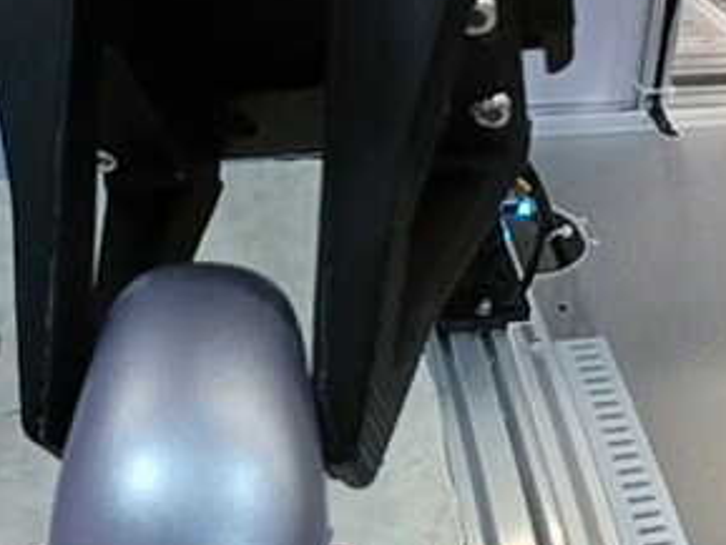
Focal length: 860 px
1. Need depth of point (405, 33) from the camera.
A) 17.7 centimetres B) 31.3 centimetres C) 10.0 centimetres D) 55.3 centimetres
C
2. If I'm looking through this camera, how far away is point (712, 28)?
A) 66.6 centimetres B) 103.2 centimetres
B
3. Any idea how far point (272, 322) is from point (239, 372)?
1.3 centimetres
